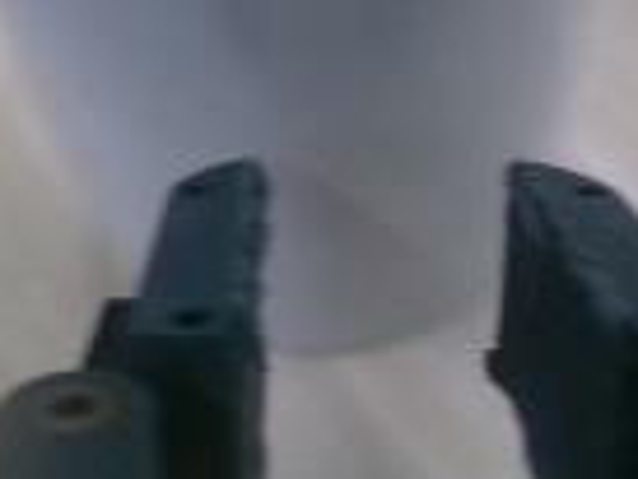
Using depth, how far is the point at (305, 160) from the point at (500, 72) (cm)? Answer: 2.2 centimeters
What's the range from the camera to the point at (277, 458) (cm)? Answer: 15.0 centimeters
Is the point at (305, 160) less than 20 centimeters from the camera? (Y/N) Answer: Y
